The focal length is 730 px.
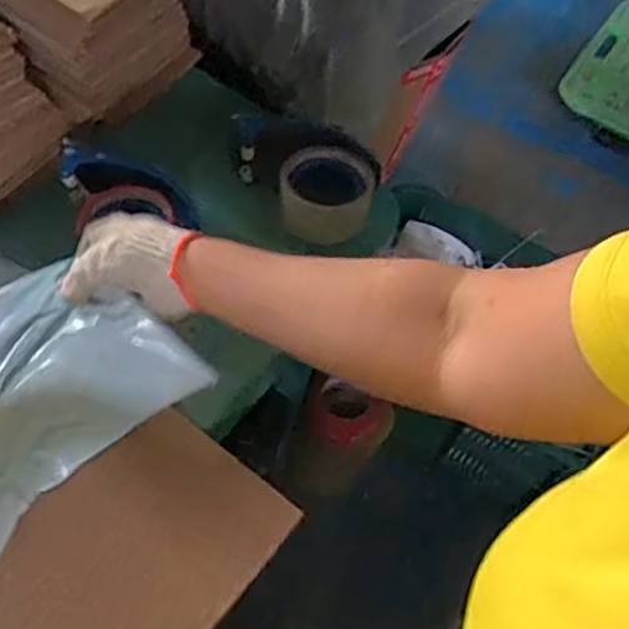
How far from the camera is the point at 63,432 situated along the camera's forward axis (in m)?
0.538

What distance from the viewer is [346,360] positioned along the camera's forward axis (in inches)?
17.32

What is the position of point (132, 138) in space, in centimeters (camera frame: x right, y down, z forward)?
(-19.2, -18.2, 74.8)

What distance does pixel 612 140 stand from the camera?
1687mm

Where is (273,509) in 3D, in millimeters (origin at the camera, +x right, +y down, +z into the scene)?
(-34, 150, 561)

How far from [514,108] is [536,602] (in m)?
1.509

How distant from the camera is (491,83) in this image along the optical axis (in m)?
1.603

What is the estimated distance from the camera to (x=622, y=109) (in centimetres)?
171.9

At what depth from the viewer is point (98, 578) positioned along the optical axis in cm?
52.9

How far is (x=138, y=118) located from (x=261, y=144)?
0.135 metres

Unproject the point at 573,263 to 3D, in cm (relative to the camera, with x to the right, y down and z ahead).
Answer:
(11.4, -2.2, 34.0)

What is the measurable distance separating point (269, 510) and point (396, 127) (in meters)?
0.654

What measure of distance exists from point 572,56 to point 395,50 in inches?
37.48

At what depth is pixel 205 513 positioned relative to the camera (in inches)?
22.06

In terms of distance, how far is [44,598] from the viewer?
0.511 metres

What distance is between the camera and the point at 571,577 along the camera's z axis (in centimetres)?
26.1

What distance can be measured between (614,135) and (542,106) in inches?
7.03
